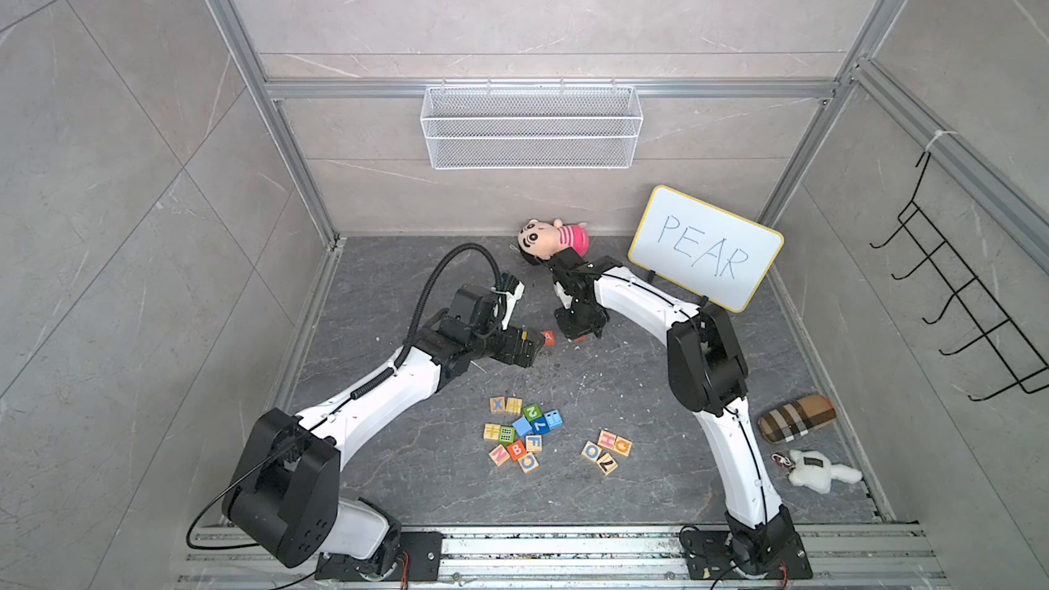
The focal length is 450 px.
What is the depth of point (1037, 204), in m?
0.607
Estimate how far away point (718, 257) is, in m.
1.031
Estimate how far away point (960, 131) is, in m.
0.713
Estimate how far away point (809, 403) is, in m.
0.897
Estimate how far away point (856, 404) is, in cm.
94.1
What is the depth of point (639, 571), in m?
0.744
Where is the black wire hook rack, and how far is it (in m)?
(1001, 337), 0.657 m
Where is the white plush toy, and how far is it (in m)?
(813, 471), 0.812 m
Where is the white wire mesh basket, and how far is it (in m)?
(459, 135), 0.955 m
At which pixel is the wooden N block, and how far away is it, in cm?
(500, 455), 84.9 cm
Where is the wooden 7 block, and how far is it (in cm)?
(606, 463), 83.8 cm
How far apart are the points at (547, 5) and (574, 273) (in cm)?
49.2
